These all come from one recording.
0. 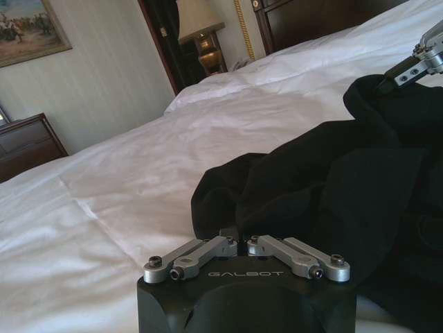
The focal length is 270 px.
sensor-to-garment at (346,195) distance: 0.6 ft
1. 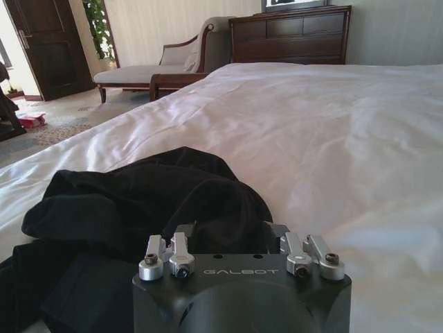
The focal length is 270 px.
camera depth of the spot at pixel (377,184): 1.3 ft
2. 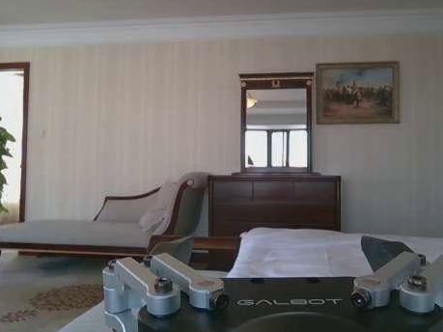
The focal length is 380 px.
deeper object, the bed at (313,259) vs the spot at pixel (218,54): the spot at pixel (218,54)
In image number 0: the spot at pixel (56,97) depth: 9.2 ft
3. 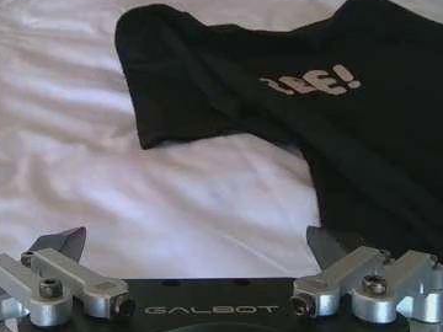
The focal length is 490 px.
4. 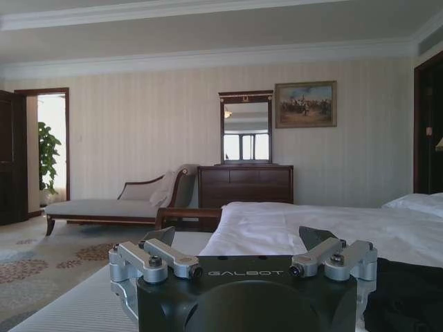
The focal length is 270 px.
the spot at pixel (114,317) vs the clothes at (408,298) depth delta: 1.1 ft
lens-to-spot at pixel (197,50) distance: 12.2 ft
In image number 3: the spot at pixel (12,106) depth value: 1.7 ft
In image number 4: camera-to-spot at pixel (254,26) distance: 10.2 ft
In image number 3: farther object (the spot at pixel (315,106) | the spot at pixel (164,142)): the spot at pixel (315,106)
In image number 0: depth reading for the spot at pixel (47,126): 7.8 ft
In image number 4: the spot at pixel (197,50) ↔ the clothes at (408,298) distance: 12.6 ft
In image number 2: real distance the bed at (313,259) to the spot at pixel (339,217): 6.8 ft
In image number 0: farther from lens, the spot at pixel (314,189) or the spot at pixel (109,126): the spot at pixel (109,126)
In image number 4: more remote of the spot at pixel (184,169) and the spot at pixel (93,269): the spot at pixel (184,169)
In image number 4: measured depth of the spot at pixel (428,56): 10.2 ft
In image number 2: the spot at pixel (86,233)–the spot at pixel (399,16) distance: 11.5 ft
